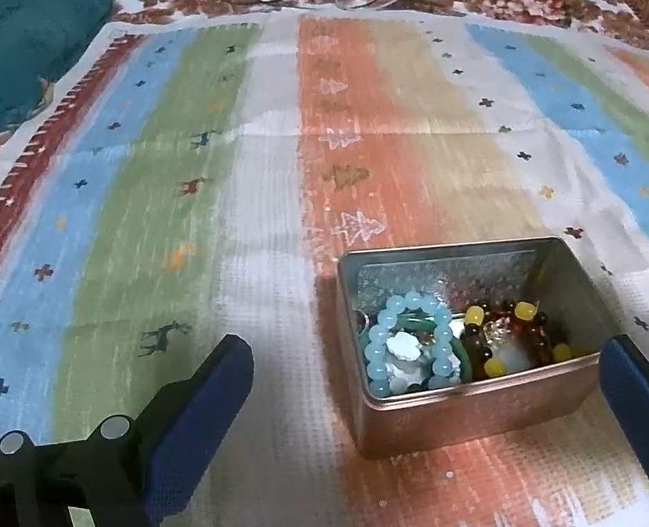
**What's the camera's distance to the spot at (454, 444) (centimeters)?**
around 21.5 cm

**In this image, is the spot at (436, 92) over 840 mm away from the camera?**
no

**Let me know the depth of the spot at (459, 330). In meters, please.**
around 0.261 m

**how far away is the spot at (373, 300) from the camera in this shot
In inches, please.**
around 10.1 in

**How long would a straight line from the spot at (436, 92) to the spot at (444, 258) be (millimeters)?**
around 348 mm

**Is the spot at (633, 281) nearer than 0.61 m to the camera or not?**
yes

